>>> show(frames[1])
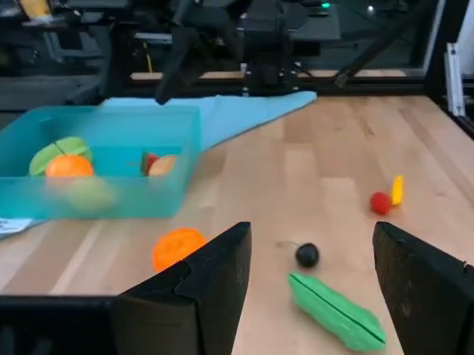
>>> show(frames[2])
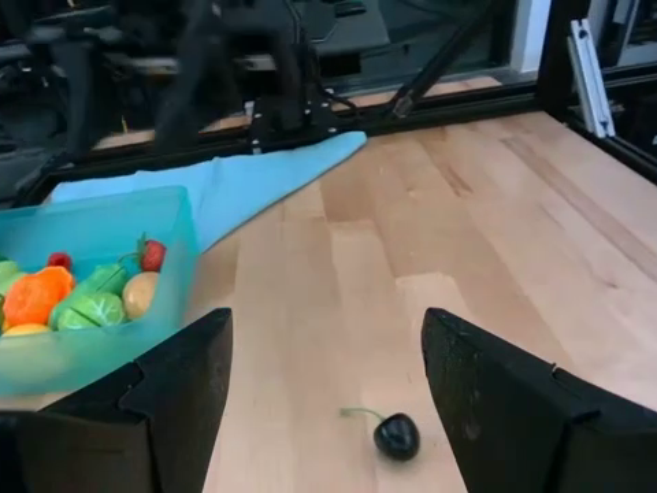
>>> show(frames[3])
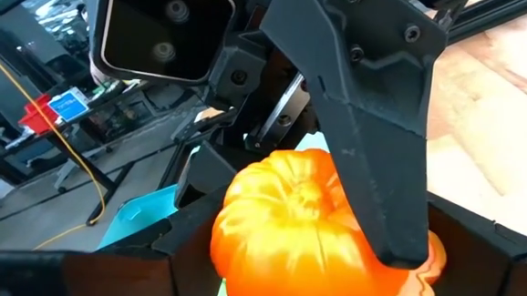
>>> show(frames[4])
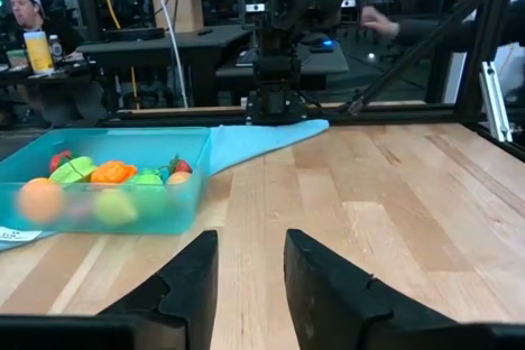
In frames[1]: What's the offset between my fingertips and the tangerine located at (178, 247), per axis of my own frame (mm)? left: 110 millimetres; down: 104 millimetres; forward: 160 millimetres
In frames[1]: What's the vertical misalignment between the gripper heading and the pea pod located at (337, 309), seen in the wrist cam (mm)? down: 131 millimetres
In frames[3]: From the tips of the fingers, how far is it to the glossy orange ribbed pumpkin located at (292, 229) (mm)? 43 millimetres
